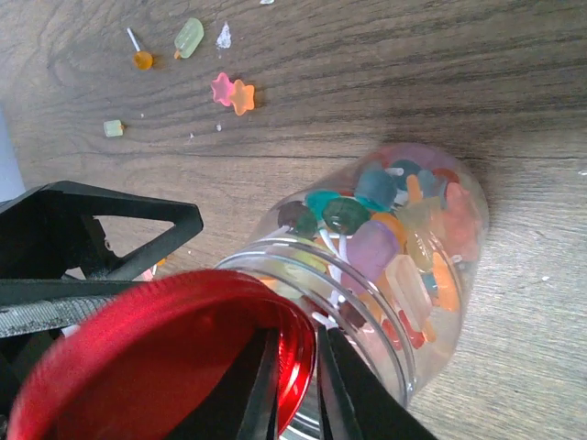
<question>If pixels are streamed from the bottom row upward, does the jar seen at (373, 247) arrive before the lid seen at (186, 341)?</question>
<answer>no</answer>
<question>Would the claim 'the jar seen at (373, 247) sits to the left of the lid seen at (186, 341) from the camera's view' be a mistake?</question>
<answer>yes</answer>
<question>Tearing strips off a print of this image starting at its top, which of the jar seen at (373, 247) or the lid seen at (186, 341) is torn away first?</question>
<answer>the jar</answer>
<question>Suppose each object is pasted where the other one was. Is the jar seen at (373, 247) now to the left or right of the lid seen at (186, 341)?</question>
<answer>left</answer>
